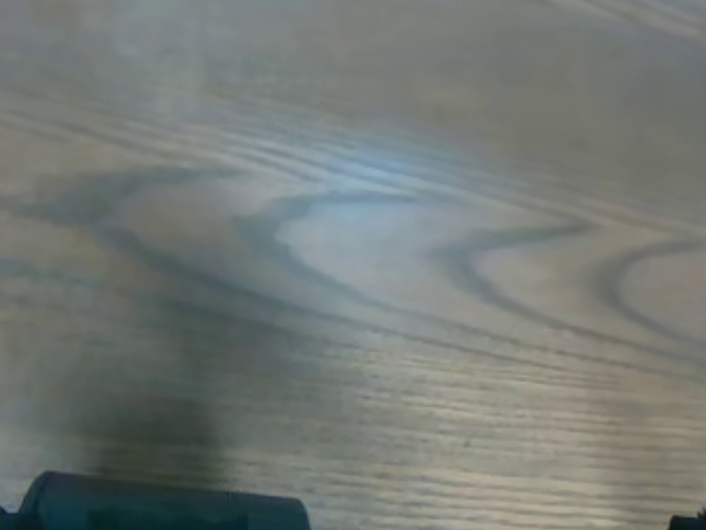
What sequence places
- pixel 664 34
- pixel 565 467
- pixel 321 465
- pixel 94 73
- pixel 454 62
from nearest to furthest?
1. pixel 321 465
2. pixel 565 467
3. pixel 94 73
4. pixel 454 62
5. pixel 664 34

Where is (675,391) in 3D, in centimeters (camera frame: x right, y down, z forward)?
(18.8, 7.4, 39.5)

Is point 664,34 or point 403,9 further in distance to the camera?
point 664,34

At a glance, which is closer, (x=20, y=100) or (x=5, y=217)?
(x=5, y=217)

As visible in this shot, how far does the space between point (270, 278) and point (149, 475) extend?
114 mm

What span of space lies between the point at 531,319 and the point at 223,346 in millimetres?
173

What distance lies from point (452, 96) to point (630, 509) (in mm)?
266

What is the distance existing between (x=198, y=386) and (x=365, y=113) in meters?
0.194

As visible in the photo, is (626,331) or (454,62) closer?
(626,331)

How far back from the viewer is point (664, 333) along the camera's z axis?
16.14 inches

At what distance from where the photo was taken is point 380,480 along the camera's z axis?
329mm

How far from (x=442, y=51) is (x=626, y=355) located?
0.738ft

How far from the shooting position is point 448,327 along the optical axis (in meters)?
0.374

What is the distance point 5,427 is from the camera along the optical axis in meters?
0.297

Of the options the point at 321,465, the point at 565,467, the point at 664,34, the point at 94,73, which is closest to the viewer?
the point at 321,465

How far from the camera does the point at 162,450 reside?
12.17 inches

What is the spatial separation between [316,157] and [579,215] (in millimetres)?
168

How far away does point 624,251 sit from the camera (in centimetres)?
42.8

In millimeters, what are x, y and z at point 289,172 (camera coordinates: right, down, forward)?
(-35, -51, 388)

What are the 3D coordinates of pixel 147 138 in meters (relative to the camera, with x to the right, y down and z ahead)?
(-0.110, -0.067, 0.374)

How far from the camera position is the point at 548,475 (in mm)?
353

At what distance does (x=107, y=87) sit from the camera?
38.1 cm

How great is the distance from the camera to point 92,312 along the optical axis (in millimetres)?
327
